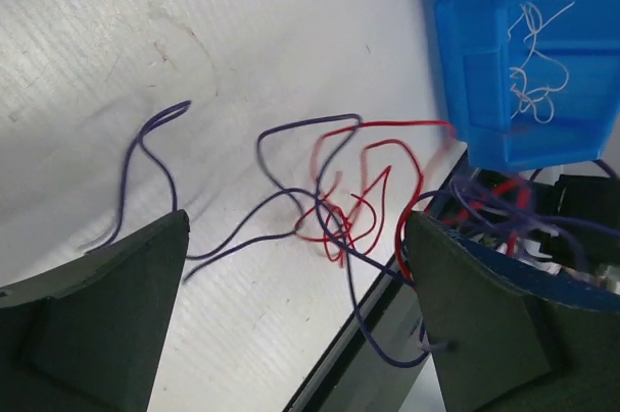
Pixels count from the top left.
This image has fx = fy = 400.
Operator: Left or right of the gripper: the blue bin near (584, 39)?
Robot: right
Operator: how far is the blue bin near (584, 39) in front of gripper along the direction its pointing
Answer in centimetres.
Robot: approximately 30.0cm
